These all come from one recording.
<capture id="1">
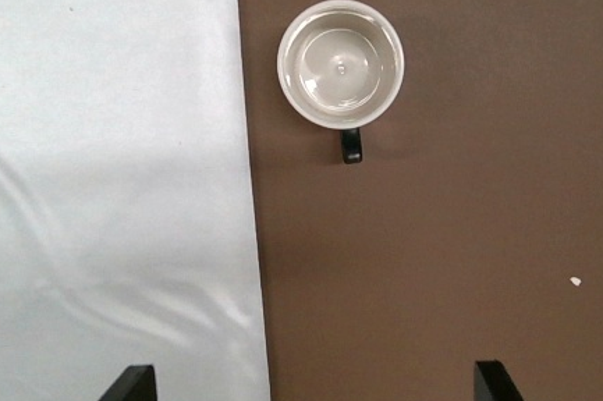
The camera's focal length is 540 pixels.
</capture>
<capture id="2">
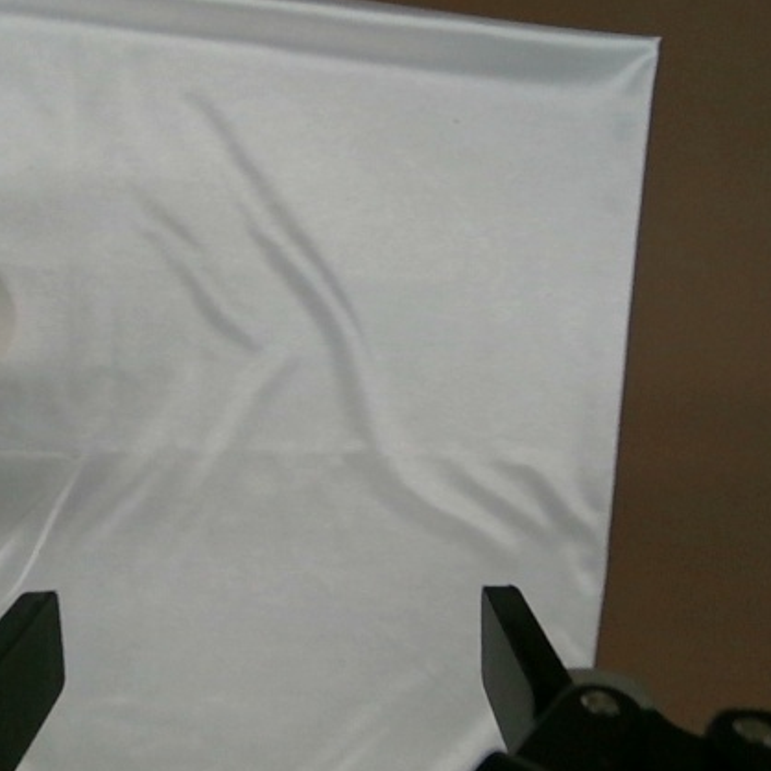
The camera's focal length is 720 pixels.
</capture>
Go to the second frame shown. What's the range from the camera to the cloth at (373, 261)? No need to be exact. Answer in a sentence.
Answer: The z-distance from the camera to the cloth at (373, 261) is 21 inches.
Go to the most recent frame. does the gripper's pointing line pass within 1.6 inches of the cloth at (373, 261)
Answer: No
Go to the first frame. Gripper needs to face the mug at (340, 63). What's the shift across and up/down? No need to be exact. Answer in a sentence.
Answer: The planar move that aligns the end effector with the mug at (340, 63) is 0 inches right and 5 inches up.
